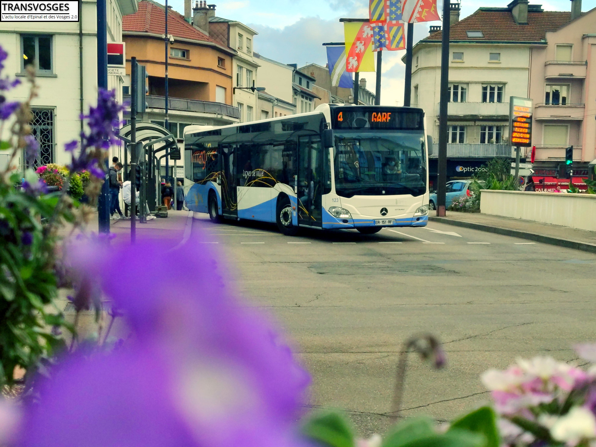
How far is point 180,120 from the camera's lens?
5400 cm

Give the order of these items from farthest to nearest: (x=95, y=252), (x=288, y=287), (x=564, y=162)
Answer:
(x=564, y=162), (x=288, y=287), (x=95, y=252)

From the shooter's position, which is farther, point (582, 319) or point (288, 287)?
point (288, 287)

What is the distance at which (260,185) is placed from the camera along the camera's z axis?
59.6ft

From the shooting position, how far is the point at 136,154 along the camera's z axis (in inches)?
555

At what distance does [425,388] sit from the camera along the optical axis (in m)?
4.62

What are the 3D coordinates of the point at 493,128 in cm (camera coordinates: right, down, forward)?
(1574, -764, 5594)

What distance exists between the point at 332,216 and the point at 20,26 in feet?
46.1

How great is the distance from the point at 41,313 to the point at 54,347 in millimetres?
133

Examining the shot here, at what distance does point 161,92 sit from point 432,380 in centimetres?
5420

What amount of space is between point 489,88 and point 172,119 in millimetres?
25286

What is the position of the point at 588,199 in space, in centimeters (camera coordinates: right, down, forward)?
(748, -62, 1792)

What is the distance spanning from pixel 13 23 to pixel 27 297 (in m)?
24.4

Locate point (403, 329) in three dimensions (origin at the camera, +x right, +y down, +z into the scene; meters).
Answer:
(0.98, 0.98, 6.47)

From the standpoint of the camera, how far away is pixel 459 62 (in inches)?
2176

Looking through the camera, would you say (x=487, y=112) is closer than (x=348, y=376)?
No

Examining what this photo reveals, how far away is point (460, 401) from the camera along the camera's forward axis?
4.36m

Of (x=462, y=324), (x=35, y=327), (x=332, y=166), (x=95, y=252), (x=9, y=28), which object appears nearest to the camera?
(x=95, y=252)

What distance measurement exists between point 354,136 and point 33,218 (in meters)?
14.2

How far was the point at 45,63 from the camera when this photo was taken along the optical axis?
922 inches

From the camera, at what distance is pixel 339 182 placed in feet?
49.4

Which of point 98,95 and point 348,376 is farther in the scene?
point 348,376

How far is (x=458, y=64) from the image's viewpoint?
55.3 meters
